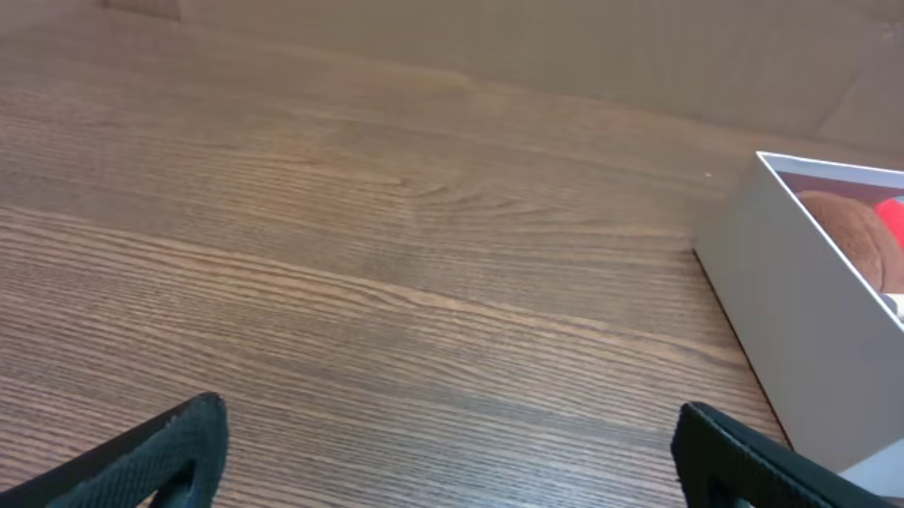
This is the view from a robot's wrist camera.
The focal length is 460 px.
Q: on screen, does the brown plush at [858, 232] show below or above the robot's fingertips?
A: Above
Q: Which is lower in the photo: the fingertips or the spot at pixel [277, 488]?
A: The spot at pixel [277, 488]
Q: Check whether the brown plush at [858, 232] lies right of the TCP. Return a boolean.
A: True
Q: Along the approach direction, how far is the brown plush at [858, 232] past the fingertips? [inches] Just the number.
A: 7.4
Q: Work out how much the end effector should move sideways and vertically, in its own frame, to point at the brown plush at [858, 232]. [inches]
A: right 9.8 and down 1.5
